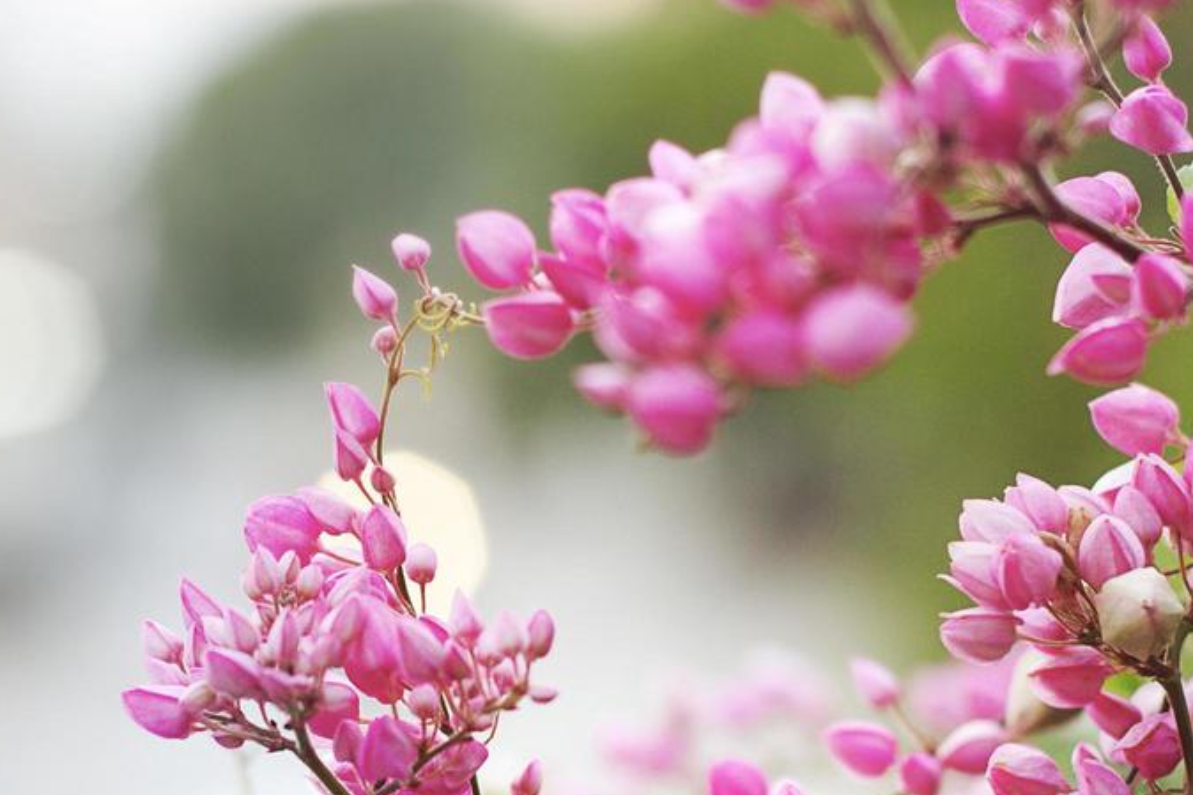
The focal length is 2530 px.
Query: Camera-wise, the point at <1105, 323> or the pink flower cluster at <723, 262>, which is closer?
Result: pink flower cluster at <723, 262>
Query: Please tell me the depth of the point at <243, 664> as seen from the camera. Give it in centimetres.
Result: 40.4
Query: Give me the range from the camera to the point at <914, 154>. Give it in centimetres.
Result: 36.3
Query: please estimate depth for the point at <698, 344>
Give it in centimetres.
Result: 36.0
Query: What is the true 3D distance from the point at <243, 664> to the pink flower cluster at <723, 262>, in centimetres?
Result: 10.7
